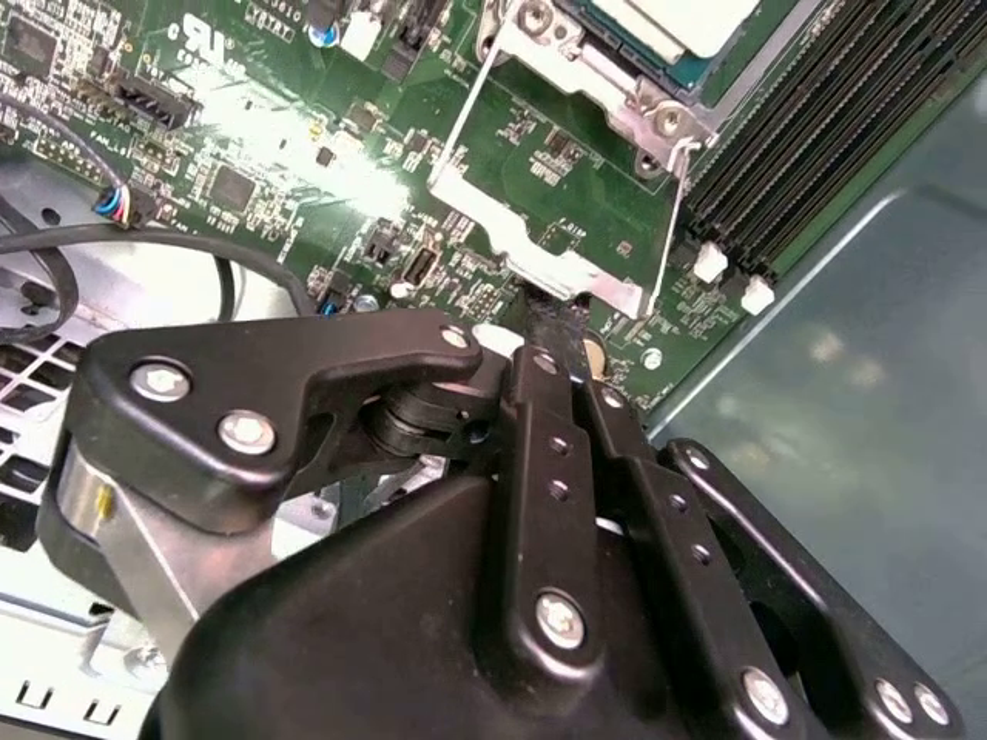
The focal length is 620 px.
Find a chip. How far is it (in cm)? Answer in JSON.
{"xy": [232, 191], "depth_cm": 18.2}
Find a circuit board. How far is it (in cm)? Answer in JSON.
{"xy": [303, 153], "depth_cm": 17.7}
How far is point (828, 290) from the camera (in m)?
0.186
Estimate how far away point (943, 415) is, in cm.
13.8
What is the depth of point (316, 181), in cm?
18.1
